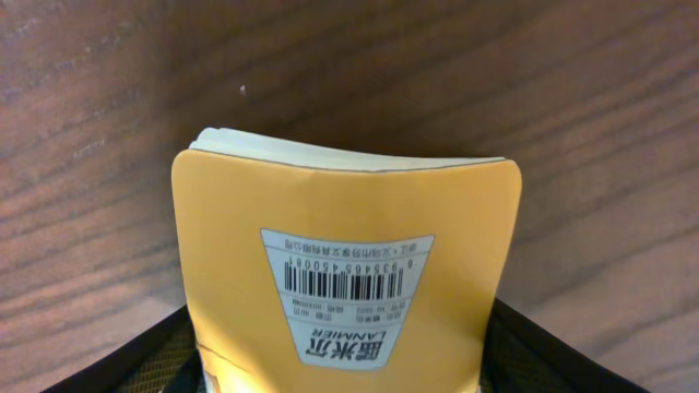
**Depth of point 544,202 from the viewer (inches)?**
3.7 inches

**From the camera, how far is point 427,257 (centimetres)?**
7.0 centimetres

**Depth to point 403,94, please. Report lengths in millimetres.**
84 millimetres

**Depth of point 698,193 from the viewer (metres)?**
0.094 metres

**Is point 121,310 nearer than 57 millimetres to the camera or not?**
no

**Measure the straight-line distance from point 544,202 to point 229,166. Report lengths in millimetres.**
79 millimetres

